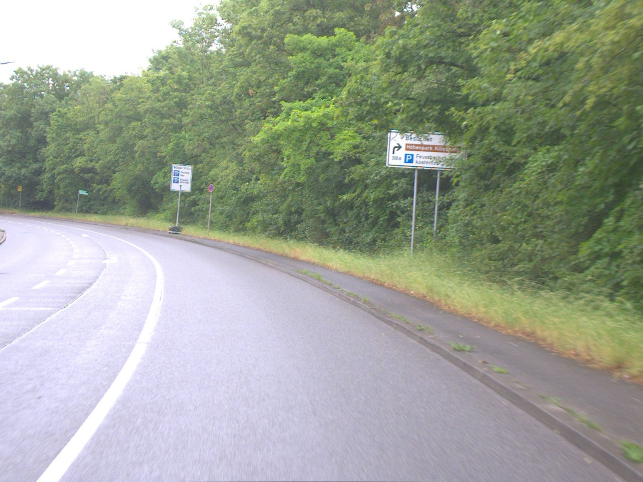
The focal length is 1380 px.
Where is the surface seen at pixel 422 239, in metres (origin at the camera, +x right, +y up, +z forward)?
(2.89, 0.03, 39.54)

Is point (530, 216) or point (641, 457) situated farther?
point (530, 216)

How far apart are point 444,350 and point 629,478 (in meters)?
7.49

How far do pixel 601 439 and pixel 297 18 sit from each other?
46.1 m

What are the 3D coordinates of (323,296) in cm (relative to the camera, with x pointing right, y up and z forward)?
(4, -103, 2558)

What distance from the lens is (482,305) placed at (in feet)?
66.8

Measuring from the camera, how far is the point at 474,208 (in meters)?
31.8

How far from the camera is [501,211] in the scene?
27708 millimetres

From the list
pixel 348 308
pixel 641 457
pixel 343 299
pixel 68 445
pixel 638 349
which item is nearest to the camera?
pixel 641 457

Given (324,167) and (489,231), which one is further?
(324,167)

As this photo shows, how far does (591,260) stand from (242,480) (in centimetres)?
1494

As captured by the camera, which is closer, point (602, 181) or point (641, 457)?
point (641, 457)

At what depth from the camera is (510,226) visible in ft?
94.1

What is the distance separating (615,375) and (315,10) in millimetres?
42139

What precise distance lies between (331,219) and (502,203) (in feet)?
88.0

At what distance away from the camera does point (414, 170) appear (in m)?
39.9

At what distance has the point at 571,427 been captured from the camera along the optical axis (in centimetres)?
972

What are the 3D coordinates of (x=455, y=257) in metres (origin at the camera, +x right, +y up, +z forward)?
(3.41, -0.42, 35.03)

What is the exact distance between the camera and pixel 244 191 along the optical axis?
7605cm

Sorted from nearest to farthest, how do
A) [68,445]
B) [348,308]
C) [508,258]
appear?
[68,445]
[348,308]
[508,258]

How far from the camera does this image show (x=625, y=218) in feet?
64.0

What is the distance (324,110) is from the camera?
4579 cm

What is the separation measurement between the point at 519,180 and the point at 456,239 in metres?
6.48
